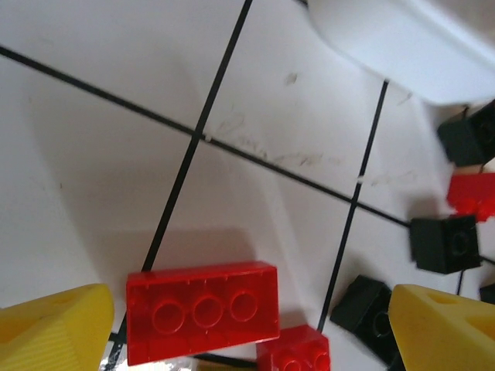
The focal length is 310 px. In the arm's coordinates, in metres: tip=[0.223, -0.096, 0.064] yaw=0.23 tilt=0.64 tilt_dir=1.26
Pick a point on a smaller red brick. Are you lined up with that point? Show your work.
Smaller red brick: pixel (292, 352)
Where the gripper would land if it went straight down: (216, 273)
Offset right in the image ≈ 0.037 m
Offset up in the image ≈ -0.039 m
Image right, in the arm's axes = (cos(yaw), sin(yaw)) = (cos(0.23), sin(0.23)) = (0.974, 0.228)
Image up, in the arm's axes = (-sin(yaw), cos(yaw)) = (-0.228, 0.974)
Move = offset right × image right + offset up × image up = 0.037 × (0.974, 0.228) + (-0.039) × (-0.228, 0.974) = (0.045, -0.030) m
Target = tip + move = (0.223, -0.096) + (0.045, -0.030) = (0.268, -0.126) m
Length of the move = √(0.045² + (-0.030)²) = 0.054 m
Lined up (within 0.02 m)? 0.054 ≥ 0.02, so no
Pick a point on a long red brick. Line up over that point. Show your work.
Long red brick: pixel (201, 311)
Where the gripper would land if it went straight down: (216, 273)
Offset right in the image ≈ -0.007 m
Offset up in the image ≈ -0.015 m
Image right, in the arm's axes = (cos(yaw), sin(yaw)) = (cos(0.23), sin(0.23)) = (0.974, 0.228)
Image up, in the arm's axes = (-sin(yaw), cos(yaw)) = (-0.228, 0.974)
Move = offset right × image right + offset up × image up = -0.007 × (0.974, 0.228) + (-0.015) × (-0.228, 0.974) = (-0.003, -0.016) m
Target = tip + move = (0.223, -0.096) + (-0.003, -0.016) = (0.220, -0.112) m
Length of the move = √((-0.003)² + (-0.016)²) = 0.016 m
Already lined up (within 0.02 m)? 0.016 < 0.02, so yes
